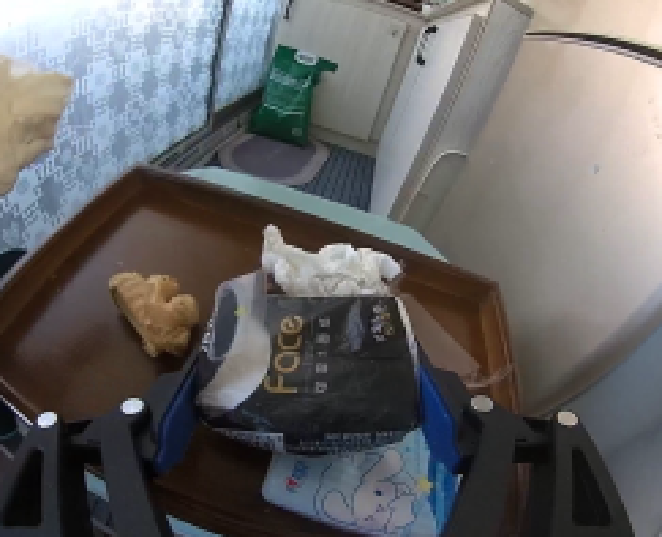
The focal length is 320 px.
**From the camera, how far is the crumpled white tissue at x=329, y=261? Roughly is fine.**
Approx. 17 cm

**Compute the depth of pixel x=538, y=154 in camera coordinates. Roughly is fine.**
Approx. 25 cm

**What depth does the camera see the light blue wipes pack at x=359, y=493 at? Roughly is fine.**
Approx. 9 cm

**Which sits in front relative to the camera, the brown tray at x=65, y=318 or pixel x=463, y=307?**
The brown tray at x=65, y=318

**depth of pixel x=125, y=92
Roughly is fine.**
Approx. 49 cm

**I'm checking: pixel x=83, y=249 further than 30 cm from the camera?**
No

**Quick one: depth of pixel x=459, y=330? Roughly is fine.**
Approx. 19 cm

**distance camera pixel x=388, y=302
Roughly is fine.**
Approx. 11 cm

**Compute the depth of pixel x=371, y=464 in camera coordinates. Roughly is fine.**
Approx. 10 cm

